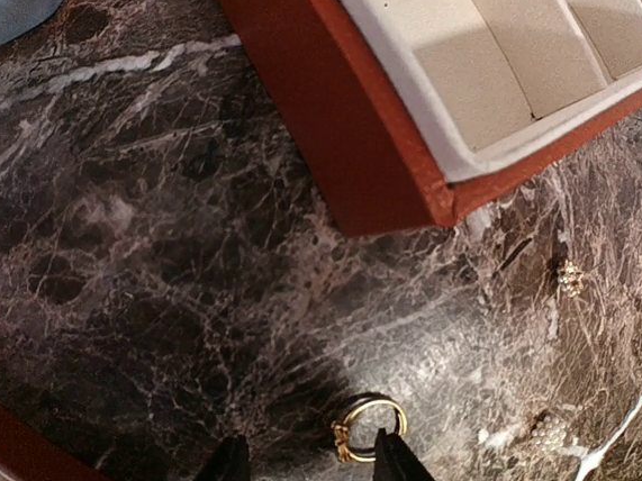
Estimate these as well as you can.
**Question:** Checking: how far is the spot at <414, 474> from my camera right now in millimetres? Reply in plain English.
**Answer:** Looking through the camera, the spot at <414, 474> is about 70 millimeters away.

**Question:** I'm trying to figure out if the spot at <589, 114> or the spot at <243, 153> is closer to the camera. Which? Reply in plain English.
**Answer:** From the camera's viewpoint, the closer of the spot at <589, 114> and the spot at <243, 153> is the spot at <589, 114>.

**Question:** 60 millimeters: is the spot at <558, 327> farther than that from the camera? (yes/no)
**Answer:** Yes.

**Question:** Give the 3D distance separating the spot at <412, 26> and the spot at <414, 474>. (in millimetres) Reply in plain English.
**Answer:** The actual distance between the spot at <412, 26> and the spot at <414, 474> is close to 126 millimeters.

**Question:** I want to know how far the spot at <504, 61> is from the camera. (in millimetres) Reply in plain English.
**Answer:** In camera coordinates, the spot at <504, 61> has a depth of 117 millimeters.

